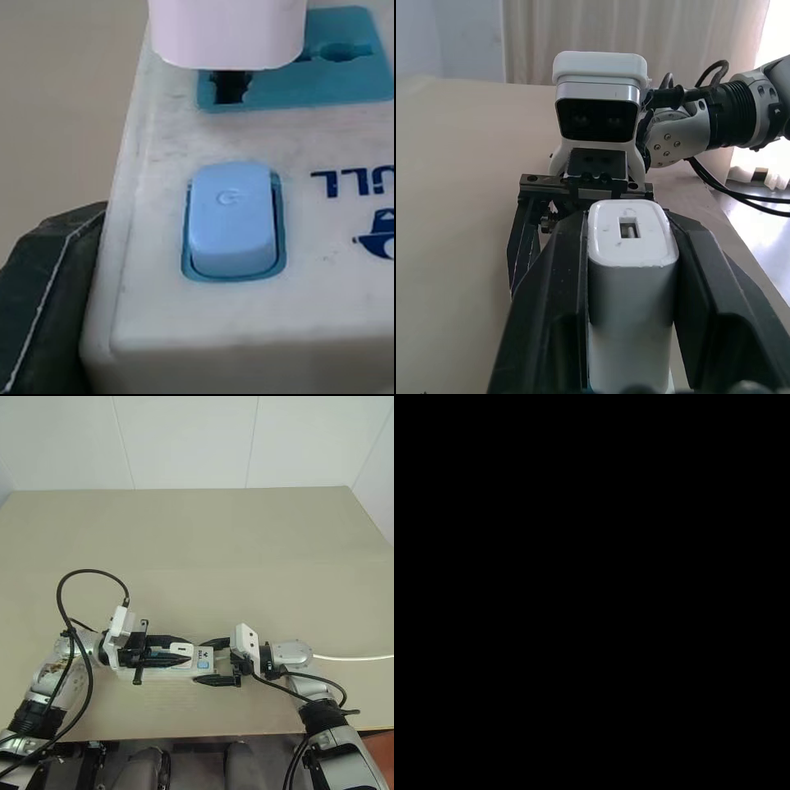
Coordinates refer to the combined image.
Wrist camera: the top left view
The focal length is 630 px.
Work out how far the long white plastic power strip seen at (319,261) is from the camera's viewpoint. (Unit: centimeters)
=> 7.4 cm.
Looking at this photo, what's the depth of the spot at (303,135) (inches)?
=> 3.5 in.
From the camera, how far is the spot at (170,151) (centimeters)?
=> 8.9 cm.
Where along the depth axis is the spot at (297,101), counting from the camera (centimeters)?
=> 9.4 cm.
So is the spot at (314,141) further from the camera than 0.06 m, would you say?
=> Yes.
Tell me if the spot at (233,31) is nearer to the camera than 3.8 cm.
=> No.
